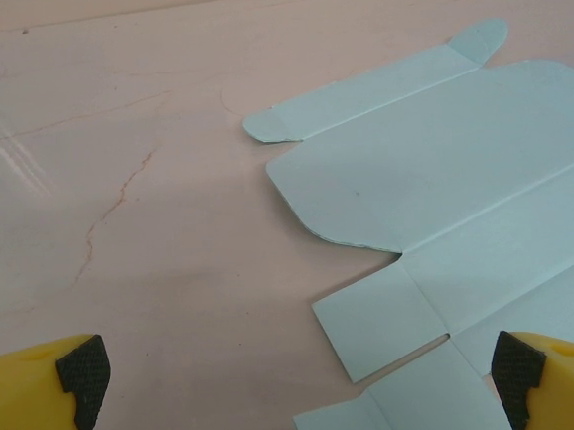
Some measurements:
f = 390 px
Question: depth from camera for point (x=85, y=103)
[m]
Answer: 0.294 meters from the camera.

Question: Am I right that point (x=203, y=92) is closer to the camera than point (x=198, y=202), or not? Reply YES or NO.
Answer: NO

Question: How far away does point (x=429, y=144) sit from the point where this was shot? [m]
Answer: Around 0.227 meters.

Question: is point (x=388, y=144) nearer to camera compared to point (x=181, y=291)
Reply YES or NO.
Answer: NO

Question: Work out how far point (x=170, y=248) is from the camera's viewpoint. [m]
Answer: Around 0.197 meters.

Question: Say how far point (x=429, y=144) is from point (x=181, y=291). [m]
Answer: That's roughly 0.159 meters.

